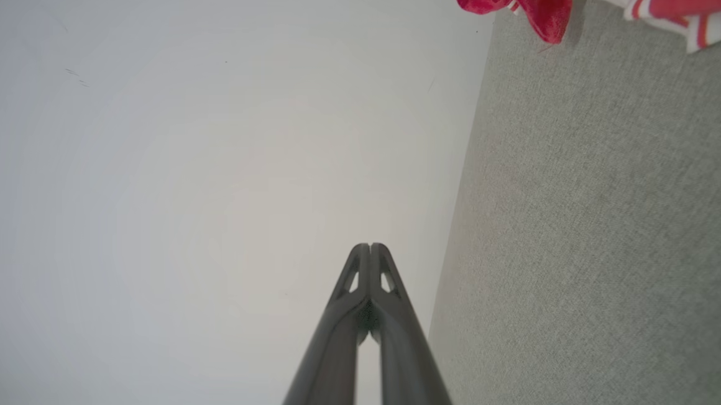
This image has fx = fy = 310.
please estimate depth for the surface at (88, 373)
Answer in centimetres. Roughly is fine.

72 centimetres

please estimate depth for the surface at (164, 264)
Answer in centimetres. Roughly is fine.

64 centimetres

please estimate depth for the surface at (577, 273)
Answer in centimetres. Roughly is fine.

17 centimetres

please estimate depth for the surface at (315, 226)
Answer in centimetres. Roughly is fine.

63 centimetres

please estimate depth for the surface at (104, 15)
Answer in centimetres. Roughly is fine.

45 centimetres

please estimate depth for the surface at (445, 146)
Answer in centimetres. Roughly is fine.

59 centimetres

